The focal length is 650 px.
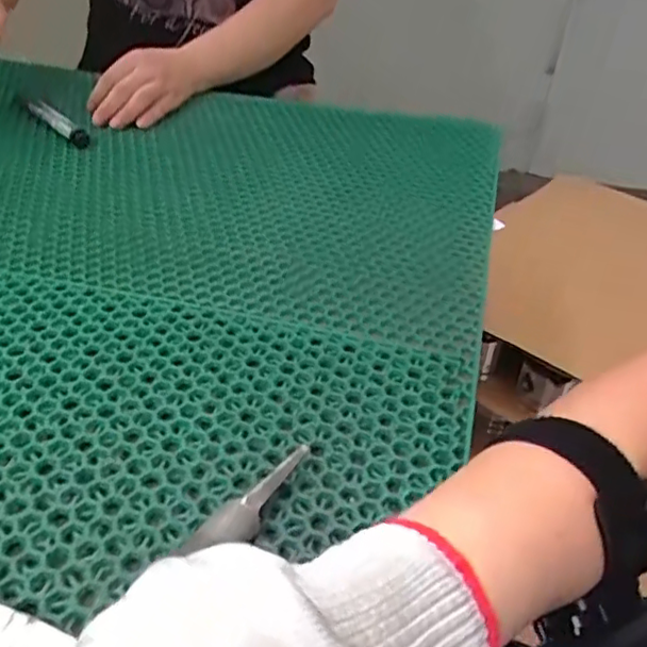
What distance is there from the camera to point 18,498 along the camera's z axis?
30.0 cm

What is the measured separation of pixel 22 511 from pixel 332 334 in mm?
197

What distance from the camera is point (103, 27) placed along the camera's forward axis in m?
0.821

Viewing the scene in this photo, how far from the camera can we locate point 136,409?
347 mm

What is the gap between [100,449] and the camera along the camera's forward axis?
32.4 cm

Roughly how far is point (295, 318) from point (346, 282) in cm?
5.6

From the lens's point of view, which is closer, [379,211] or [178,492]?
[178,492]

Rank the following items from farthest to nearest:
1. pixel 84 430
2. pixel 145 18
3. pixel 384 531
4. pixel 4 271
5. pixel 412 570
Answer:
pixel 145 18, pixel 4 271, pixel 84 430, pixel 384 531, pixel 412 570

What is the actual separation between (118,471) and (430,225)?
331 millimetres

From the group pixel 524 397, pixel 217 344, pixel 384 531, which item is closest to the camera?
pixel 384 531

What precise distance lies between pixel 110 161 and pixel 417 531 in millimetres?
477

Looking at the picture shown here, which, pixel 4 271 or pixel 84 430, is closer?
pixel 84 430

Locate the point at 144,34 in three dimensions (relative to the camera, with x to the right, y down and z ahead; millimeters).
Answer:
(-217, -350, 783)

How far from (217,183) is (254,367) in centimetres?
23.7

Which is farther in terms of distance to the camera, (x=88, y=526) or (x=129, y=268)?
(x=129, y=268)

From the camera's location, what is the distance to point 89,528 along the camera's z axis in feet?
0.954

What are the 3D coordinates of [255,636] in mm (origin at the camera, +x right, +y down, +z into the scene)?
(-16, 75, 154)

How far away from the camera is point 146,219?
0.502 metres

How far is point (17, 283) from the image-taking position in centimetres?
42.4

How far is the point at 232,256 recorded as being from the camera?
18.49 inches

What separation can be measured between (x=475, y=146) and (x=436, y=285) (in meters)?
0.240

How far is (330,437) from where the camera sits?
0.340 meters

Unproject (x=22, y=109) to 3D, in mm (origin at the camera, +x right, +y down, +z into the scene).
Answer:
(-296, -211, 636)
